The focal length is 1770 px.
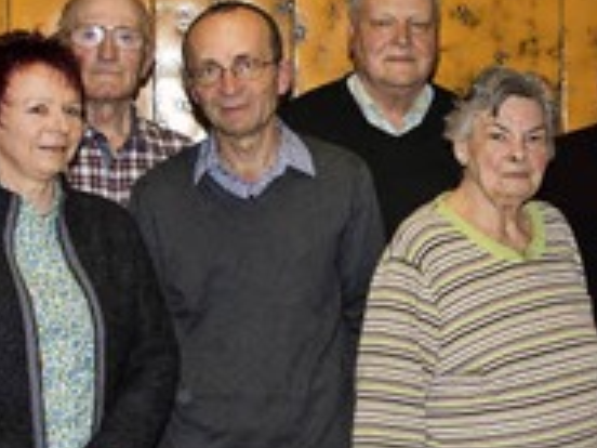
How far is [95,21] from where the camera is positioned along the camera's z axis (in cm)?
373

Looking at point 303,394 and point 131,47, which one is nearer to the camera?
point 303,394

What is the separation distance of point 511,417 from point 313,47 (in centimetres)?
200

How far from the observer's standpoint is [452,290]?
9.71ft

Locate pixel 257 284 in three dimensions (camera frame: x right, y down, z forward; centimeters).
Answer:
(-7, 10, 308)

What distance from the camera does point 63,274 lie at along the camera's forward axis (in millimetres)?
2843

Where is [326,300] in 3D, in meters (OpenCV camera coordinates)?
(0.05, 0.13, 3.14)

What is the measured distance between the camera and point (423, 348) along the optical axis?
116 inches

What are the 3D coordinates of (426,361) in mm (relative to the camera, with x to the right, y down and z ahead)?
(215, 231, 2956)

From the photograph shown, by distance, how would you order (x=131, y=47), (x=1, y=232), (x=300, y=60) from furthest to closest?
(x=300, y=60) > (x=131, y=47) > (x=1, y=232)

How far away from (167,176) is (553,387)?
786 mm

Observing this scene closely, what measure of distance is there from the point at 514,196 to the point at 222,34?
2.01 ft

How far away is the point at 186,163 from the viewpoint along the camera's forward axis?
321cm

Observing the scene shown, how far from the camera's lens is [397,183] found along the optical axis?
11.8 feet

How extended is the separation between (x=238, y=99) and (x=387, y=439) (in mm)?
667

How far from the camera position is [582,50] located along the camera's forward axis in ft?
15.7

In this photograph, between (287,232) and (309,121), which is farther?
(309,121)

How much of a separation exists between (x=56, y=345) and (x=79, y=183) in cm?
78

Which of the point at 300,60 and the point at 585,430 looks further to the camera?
the point at 300,60

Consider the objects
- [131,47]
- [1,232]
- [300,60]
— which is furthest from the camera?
[300,60]

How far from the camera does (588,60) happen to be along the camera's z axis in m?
4.81

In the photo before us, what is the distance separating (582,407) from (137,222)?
2.75 ft

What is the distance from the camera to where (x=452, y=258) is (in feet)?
9.75
